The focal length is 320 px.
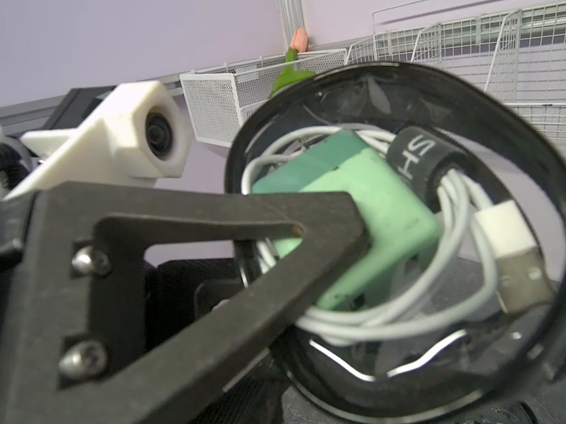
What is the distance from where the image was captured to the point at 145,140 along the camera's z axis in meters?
0.120

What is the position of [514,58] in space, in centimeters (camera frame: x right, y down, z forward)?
(33.9, -20.8, 43.6)

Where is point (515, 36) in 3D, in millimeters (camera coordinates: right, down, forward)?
(330, -231, 422)

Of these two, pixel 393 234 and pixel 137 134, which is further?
pixel 137 134

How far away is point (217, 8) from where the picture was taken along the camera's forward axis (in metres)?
0.596

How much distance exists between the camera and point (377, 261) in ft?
0.251

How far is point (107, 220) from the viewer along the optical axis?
7.6 cm

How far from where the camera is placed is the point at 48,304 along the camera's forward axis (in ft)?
0.216

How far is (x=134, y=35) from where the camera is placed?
52.0 cm

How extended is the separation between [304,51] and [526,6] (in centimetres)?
39.6

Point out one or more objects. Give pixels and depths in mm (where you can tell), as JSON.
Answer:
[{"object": "coiled white cable", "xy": [363, 325]}, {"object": "mint-green square charger block", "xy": [384, 208], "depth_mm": 82}, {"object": "round black-rimmed clear case", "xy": [388, 408]}]

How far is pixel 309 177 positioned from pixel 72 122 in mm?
83

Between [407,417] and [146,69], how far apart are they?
0.587 m

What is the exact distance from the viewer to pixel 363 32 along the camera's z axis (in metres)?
0.587

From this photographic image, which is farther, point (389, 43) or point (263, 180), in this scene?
point (389, 43)

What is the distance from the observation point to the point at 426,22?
1.636ft

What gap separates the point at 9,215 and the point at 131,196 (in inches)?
0.96

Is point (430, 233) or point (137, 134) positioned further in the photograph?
point (137, 134)
